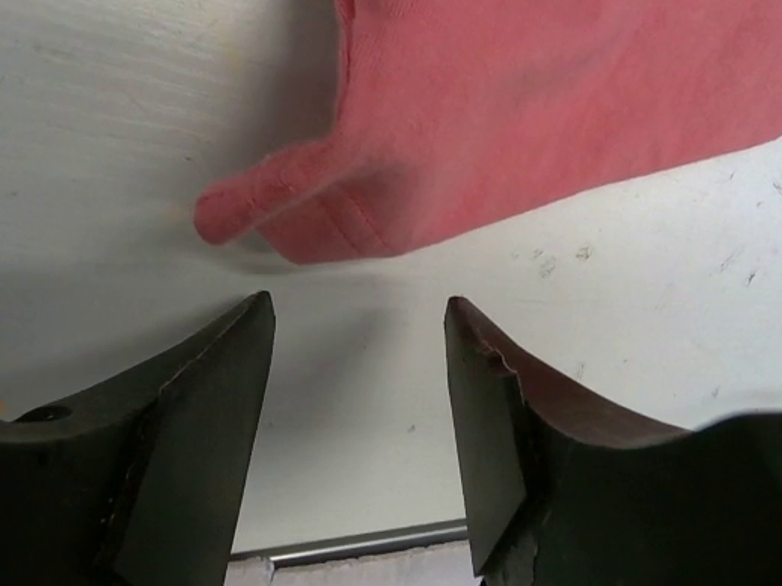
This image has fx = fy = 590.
Looking at the image, does the cloth at [556, 35] sit to the right of the end effector?
(a) No (b) Yes
Answer: b
How far away along the pointing direction is the cloth at [556, 35] from the gripper fingertips?
(a) 2 centimeters (b) 4 centimeters
Answer: b
